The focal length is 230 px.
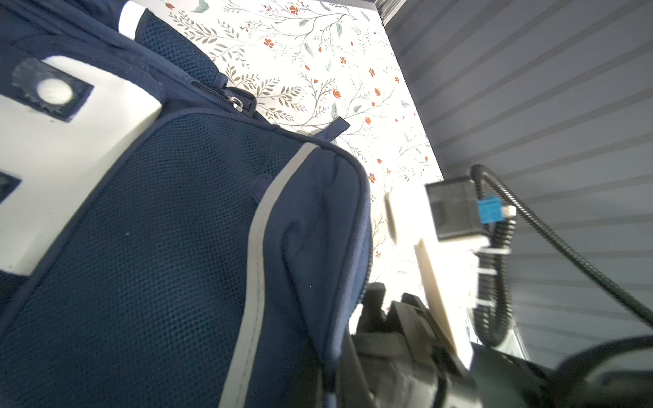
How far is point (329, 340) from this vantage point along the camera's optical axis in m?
0.07

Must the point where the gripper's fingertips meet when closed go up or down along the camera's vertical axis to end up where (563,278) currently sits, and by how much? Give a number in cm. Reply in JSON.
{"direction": "down", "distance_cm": 9.2}

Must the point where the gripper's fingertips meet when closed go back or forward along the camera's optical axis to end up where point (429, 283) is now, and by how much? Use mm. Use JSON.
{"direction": "forward", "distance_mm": 35}

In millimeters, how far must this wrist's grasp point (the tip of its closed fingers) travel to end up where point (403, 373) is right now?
35

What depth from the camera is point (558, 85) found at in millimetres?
384

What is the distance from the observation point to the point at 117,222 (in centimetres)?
11.8

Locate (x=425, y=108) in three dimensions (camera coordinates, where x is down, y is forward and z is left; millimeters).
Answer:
(-218, 563, -243)

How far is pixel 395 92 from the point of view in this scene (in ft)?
1.60

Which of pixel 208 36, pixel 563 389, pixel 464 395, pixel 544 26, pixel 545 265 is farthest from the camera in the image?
pixel 545 265

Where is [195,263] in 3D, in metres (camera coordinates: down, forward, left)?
(0.029, 0.119, 0.068)

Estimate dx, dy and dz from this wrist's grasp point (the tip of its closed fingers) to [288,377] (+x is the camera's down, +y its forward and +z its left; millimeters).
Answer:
(19, 4, 15)

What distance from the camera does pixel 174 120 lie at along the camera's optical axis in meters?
0.15

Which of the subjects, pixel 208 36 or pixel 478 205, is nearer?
pixel 478 205

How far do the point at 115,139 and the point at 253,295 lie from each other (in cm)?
12.2

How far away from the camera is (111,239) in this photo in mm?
115

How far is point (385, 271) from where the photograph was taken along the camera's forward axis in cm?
37.8

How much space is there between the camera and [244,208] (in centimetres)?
13.4

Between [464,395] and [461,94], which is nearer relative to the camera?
[464,395]

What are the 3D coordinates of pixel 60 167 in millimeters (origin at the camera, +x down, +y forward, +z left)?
(-18, 119, 139)

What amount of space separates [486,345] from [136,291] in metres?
0.20

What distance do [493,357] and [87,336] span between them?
205 millimetres

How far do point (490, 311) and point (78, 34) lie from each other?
32.6cm

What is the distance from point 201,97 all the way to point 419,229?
0.639ft

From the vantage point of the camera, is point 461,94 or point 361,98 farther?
point 461,94

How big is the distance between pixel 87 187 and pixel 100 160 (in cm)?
1.6

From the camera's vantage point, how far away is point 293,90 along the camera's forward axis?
1.163 feet

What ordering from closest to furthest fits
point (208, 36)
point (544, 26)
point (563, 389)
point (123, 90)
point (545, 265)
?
point (563, 389), point (123, 90), point (208, 36), point (544, 26), point (545, 265)
